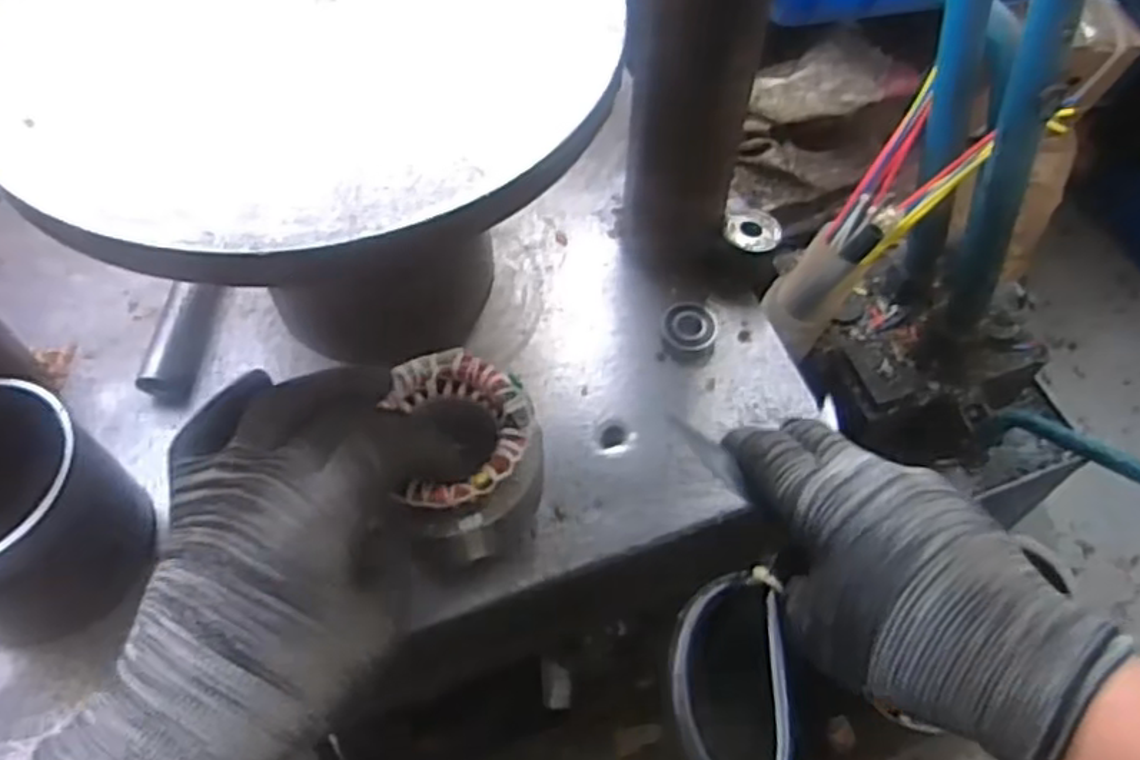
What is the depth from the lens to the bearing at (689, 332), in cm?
51.6
